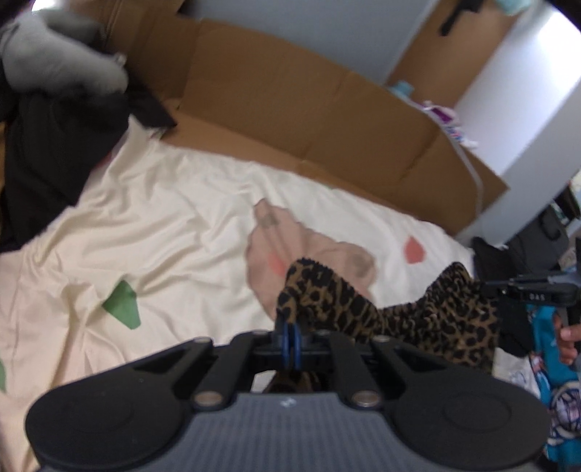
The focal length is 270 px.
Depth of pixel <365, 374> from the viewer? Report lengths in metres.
approx. 0.068 metres

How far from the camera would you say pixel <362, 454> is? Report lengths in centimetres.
approx. 3.9 centimetres

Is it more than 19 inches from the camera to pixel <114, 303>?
no

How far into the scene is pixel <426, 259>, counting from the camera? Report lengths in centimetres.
approx. 46.9 centimetres

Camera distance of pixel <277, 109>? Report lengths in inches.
approx. 18.2 inches

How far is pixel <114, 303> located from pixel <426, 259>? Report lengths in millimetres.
approx. 504 millimetres

